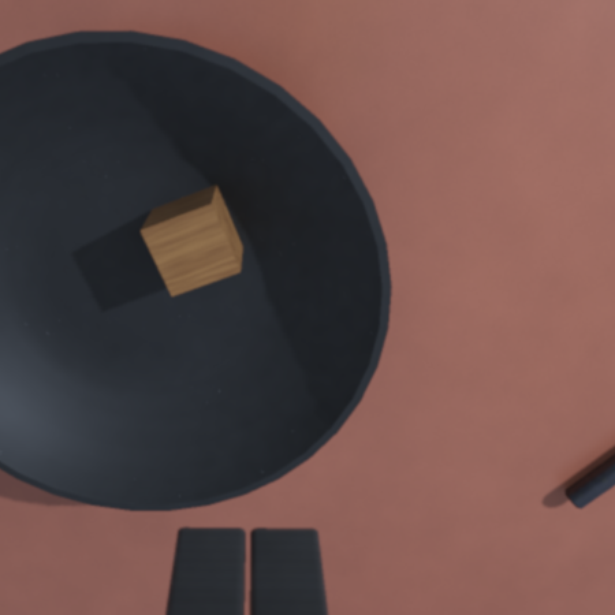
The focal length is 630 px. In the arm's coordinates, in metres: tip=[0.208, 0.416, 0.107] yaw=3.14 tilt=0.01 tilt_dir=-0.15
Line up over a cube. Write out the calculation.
Cube: pixel (193, 241)
Going straight down, the gripper lands at: (256, 246)
Gap right in the picture: about -0.020 m
Gap up in the picture: about 0.011 m
Picture right, in the arm's axes = (cos(yaw), sin(yaw)) = (cos(3.14), sin(3.14)) = (-1.000, 0.002)
Picture up, in the arm's axes = (-sin(yaw), cos(yaw)) = (-0.002, -1.000)
Move = gap right * picture right + gap up * picture up = -0.020 * (-1.000, 0.002) + 0.011 * (-0.002, -1.000) = (0.020, -0.011) m
New position = tip + move = (0.208, 0.416) + (0.020, -0.011) = (0.228, 0.405) m
Distance to move = sqrt(0.020^2 + (-0.011)^2) = 0.023 m
Already lined up (within 0.02 m)? 0.023 >= 0.02, so no
